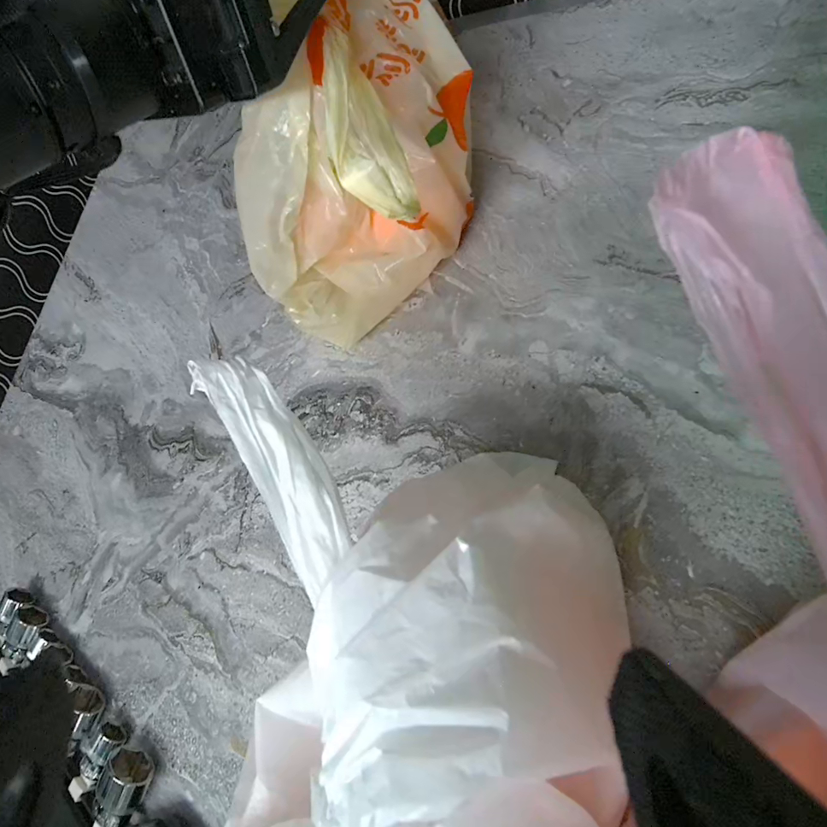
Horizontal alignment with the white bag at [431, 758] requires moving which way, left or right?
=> The answer is right.
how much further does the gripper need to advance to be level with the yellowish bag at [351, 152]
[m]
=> Roughly 0.295 m.
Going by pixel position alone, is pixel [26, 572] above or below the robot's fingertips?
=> In the image, pixel [26, 572] is above the robot's fingertips.
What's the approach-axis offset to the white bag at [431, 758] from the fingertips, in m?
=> Still 0.048 m.
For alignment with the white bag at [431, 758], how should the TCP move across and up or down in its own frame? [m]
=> Move 0.026 m to the right and 0.099 m down.
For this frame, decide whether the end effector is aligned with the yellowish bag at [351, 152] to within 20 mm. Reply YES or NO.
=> NO.
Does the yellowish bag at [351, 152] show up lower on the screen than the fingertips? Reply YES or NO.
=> NO.
